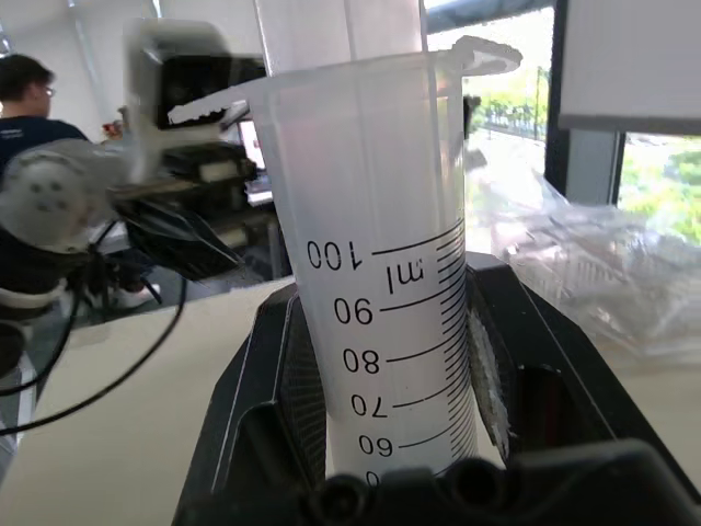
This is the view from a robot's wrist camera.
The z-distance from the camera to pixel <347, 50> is 0.06 metres.
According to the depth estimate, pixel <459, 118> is 0.07 metres from the camera.
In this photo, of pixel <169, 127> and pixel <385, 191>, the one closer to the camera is pixel <385, 191>.
